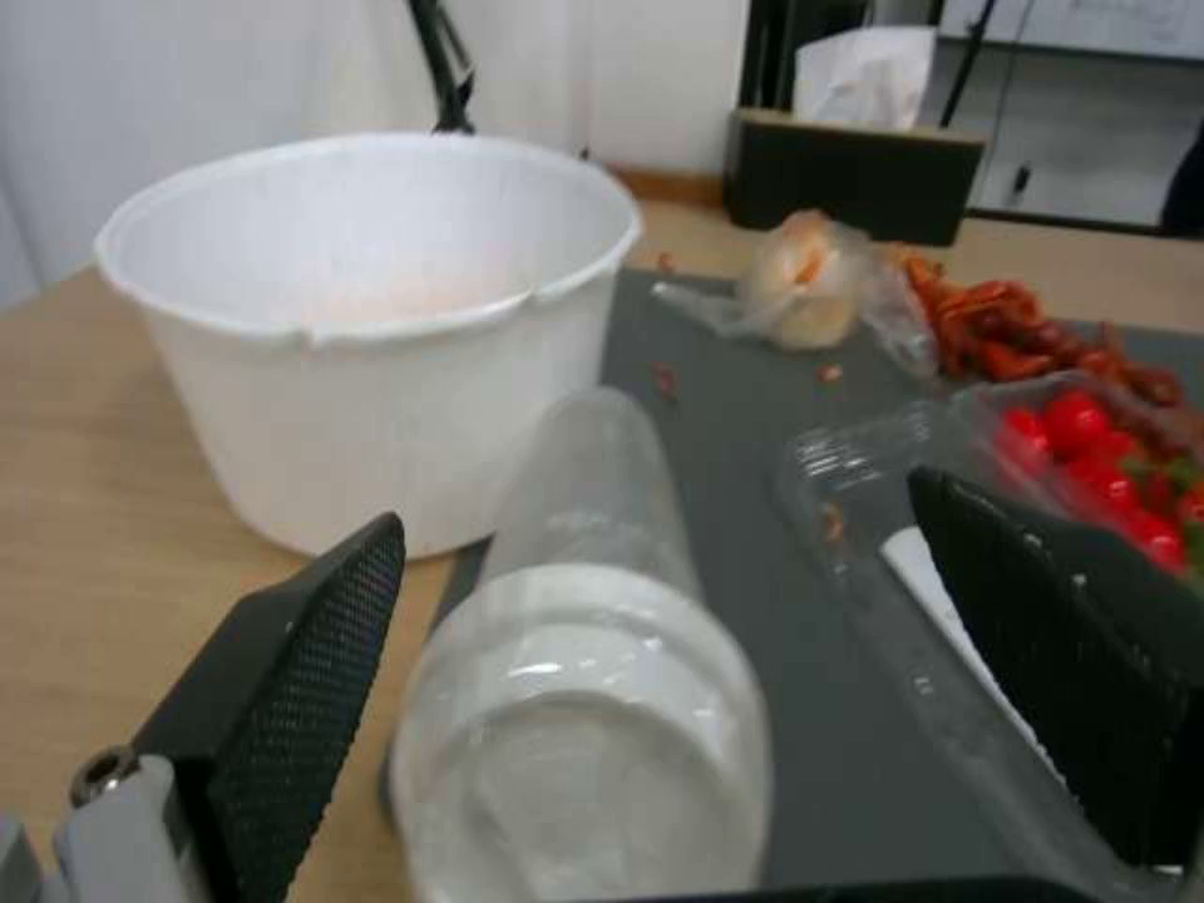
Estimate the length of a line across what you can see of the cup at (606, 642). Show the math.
True size ~ 6.8 cm
Endpoints: (422, 656), (728, 634)
Apparent size = sqrt((728 - 422)**2 + (656 - 634)**2) = 307 px
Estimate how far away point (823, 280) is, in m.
0.398
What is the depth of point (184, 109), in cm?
74.5
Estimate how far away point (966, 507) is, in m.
0.100
